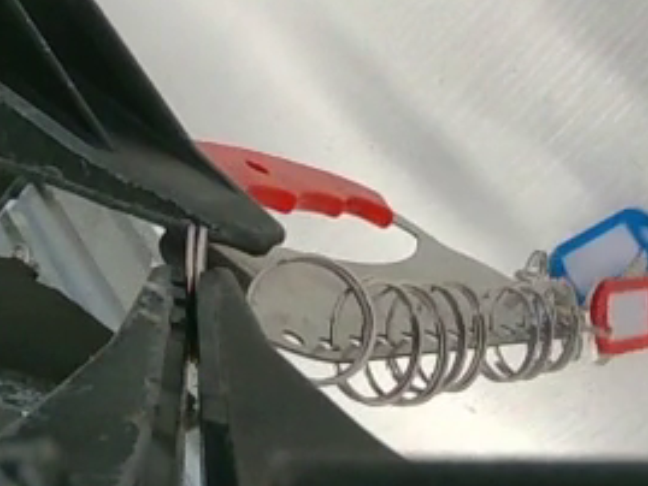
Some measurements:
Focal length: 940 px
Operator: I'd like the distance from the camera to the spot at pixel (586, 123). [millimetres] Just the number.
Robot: 348
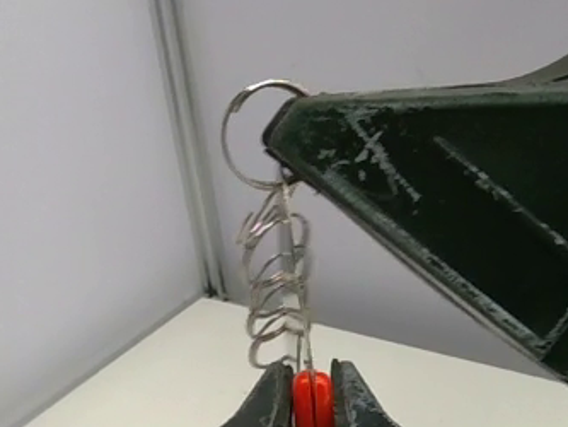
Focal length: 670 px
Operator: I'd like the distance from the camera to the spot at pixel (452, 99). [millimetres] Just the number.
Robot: 150
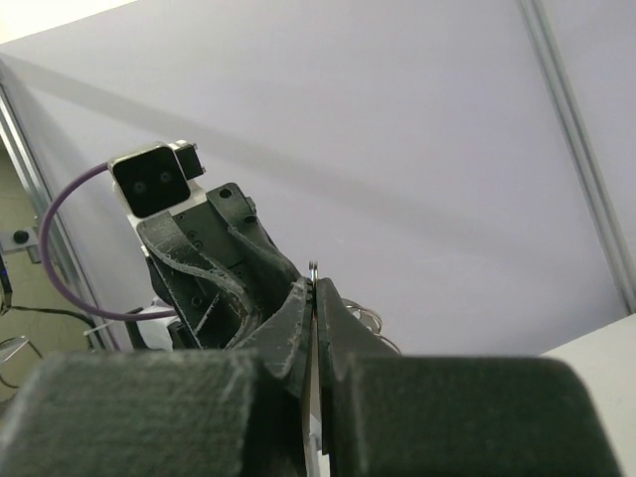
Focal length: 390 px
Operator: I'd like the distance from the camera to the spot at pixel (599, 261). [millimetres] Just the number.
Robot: 810
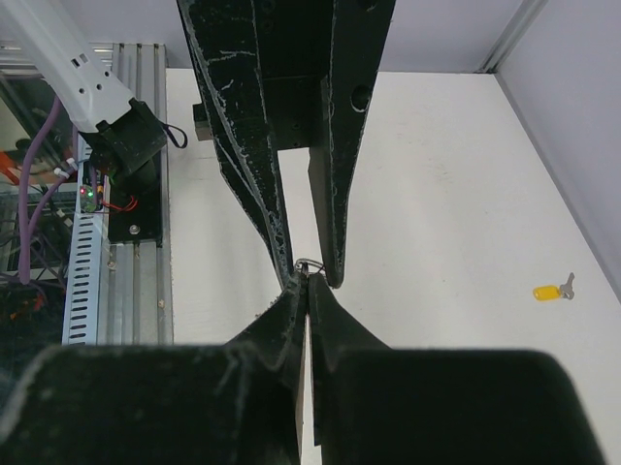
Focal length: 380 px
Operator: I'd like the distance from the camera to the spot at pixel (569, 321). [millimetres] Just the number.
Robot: 587
